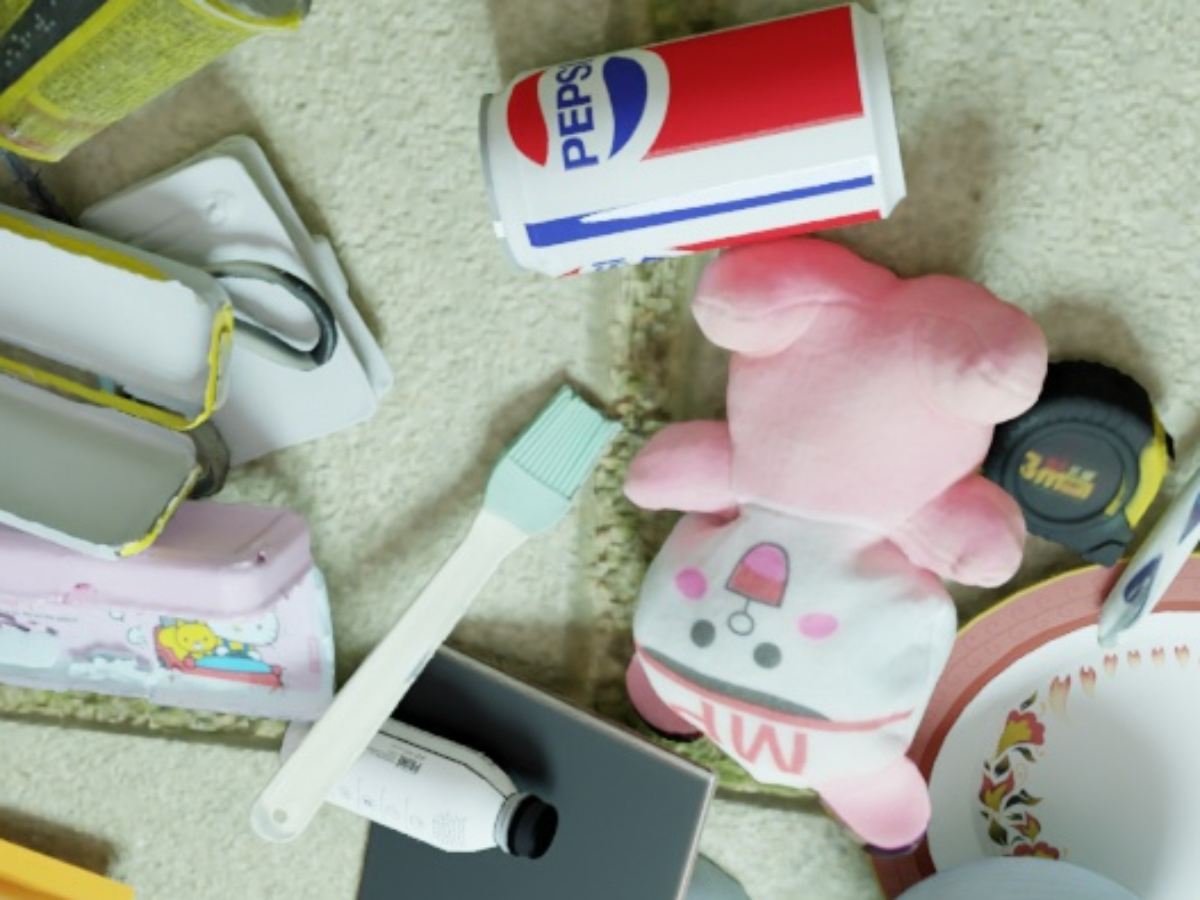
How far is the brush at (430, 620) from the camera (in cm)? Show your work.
Edges: (600, 408), (253, 828)
Actual size parallel to the image plane ~ 21.1 cm
Size in pixels = sqrt((600 - 253)**2 + (828 - 408)**2) = 545 px
Focal length ~ 2090 px
Depth = focal length * actual size / size in pixels = 2090 * 21.1 / 545 = 80.9 cm
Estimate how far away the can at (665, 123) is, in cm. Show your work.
Edges: (485, 184), (892, 107)
Actual size parallel to the image plane ~ 13.8 cm
Size in pixels = sqrt((892 - 485)**2 + (184 - 107)**2) = 414 px
Depth = focal length * actual size / size in pixels = 2090 * 13.8 / 414 = 69.7 cm
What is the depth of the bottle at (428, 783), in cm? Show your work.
Edges: (356, 759), (554, 839)
Actual size parallel to the image plane ~ 8.6 cm
Size in pixels = sqrt((554 - 356)**2 + (839 - 759)**2) = 214 px
Depth = focal length * actual size / size in pixels = 2090 * 8.6 / 214 = 84.0 cm
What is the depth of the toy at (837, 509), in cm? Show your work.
Edges: (939, 276), (758, 780)
Actual size parallel to the image plane ~ 19.3 cm
Size in pixels = sqrt((939 - 758)**2 + (780 - 276)**2) = 536 px
Depth = focal length * actual size / size in pixels = 2090 * 19.3 / 536 = 75.3 cm
